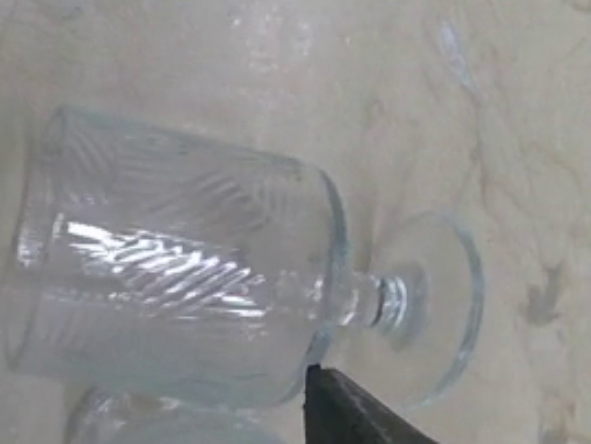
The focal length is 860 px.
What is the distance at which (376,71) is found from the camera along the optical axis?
26.7 centimetres

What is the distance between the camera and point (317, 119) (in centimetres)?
26.4

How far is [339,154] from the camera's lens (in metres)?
0.269

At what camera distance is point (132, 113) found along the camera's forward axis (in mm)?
243

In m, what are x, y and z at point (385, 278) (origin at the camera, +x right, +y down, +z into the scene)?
(0.028, 0.018, 0.284)

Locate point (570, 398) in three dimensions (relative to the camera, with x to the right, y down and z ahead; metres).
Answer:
(0.097, 0.064, 0.321)

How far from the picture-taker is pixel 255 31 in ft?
0.824

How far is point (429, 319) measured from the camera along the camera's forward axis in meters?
0.293

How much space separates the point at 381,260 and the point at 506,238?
0.045 meters

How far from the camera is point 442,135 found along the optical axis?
0.280 meters

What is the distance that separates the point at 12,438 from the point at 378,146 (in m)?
0.144

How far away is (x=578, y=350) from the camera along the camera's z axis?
1.041ft

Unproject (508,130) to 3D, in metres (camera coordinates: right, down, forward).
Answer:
(0.067, -0.029, 0.288)

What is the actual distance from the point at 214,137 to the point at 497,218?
0.101 metres

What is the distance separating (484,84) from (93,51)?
0.406 ft

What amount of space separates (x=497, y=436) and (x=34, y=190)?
185mm

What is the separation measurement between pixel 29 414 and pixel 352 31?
151mm

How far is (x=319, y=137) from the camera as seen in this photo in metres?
0.265
